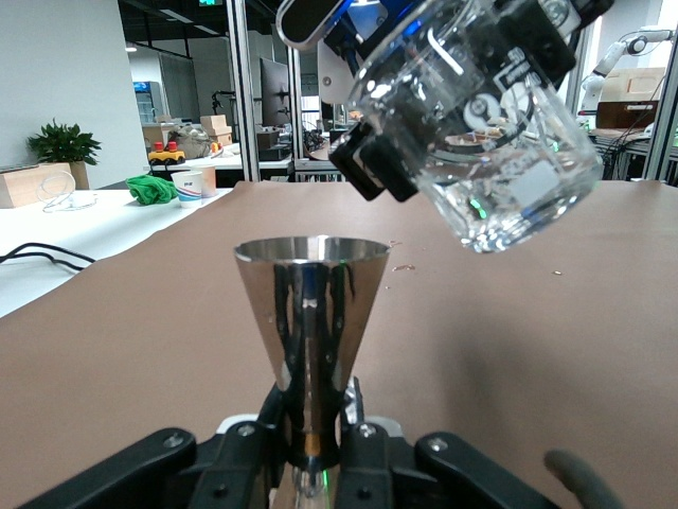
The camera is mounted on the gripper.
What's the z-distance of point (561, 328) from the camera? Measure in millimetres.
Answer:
416
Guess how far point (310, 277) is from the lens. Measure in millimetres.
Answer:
103
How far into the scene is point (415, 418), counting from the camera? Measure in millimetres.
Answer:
303
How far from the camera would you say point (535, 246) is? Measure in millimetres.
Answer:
657
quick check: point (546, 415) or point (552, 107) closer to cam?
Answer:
point (552, 107)
